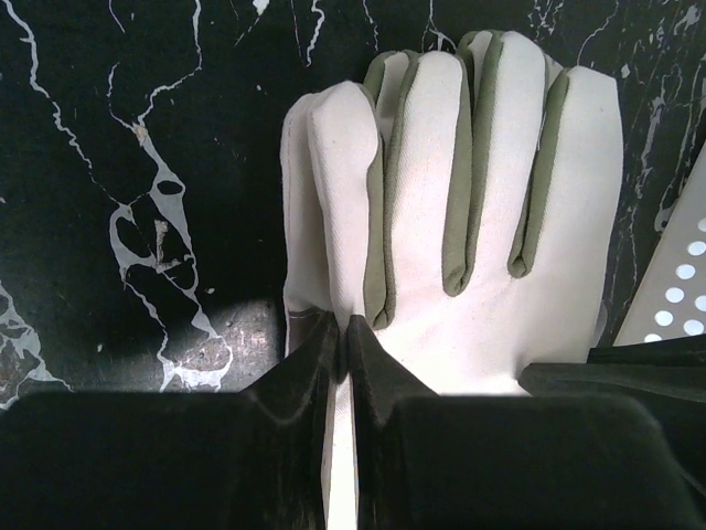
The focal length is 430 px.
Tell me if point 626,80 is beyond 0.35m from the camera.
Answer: No
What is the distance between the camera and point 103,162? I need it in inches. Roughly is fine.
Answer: The camera is separated from point 103,162 by 5in.
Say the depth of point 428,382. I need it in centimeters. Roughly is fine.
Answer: The z-distance from the camera to point 428,382 is 19cm.
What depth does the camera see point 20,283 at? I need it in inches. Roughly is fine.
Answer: Point 20,283 lies at roughly 5in from the camera.
